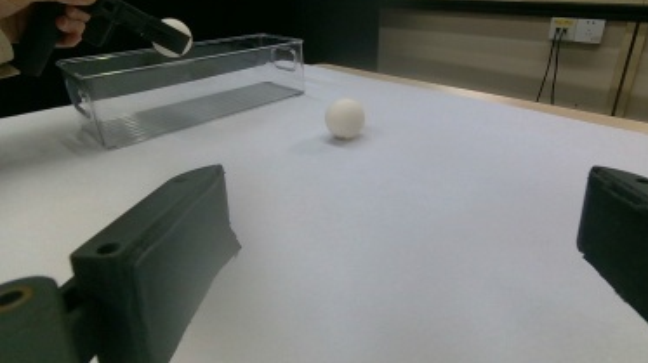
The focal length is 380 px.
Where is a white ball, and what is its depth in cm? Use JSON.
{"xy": [344, 115], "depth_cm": 35.9}
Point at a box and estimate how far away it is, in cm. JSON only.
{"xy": [145, 94], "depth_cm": 36.9}
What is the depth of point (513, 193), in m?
0.279
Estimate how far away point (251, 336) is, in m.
0.175
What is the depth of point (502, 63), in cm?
154.4
